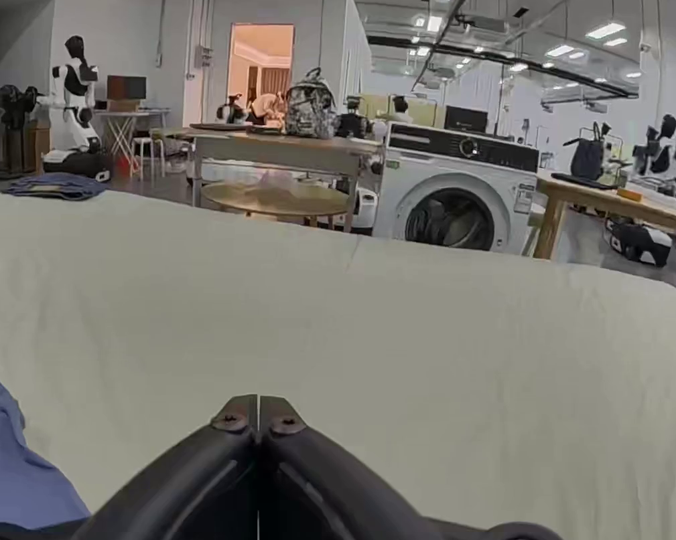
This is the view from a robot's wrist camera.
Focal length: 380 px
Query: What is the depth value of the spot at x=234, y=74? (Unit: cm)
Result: 595.1 cm
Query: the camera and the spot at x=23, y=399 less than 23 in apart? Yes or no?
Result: yes
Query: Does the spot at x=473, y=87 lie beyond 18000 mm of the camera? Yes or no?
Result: no
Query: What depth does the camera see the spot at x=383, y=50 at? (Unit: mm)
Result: 7454 mm
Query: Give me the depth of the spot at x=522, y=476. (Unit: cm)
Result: 31.5 cm
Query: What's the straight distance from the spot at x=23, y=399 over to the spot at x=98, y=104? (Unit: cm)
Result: 570.5 cm
